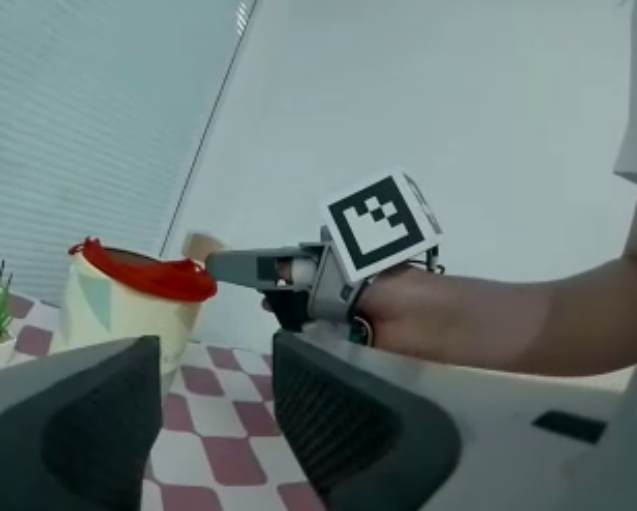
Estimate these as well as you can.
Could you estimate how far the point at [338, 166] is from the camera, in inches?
40.9 inches
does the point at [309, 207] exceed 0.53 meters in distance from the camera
yes
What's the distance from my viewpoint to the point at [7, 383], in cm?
4.7 centimeters
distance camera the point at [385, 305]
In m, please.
0.242 meters
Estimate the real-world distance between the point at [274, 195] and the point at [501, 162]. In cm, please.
74.2 centimeters
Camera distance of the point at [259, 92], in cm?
102.2 centimeters
